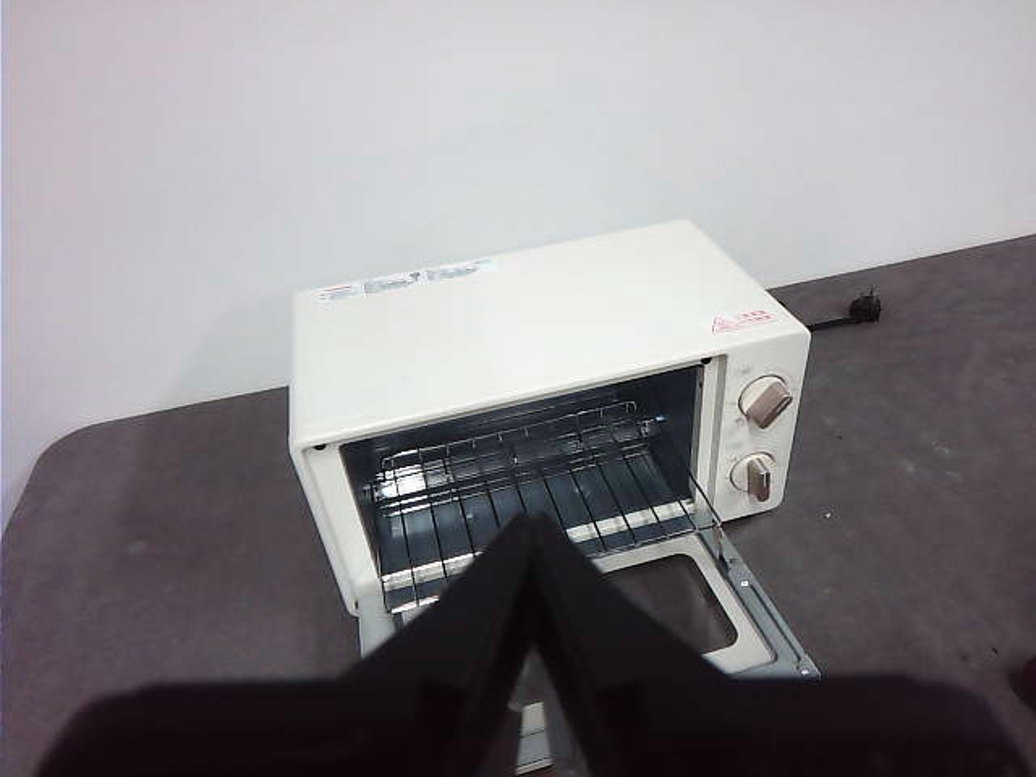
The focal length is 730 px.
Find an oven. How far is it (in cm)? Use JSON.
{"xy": [544, 381], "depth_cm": 48.1}
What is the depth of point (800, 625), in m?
0.559
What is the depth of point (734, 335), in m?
0.506
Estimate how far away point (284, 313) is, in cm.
82.0
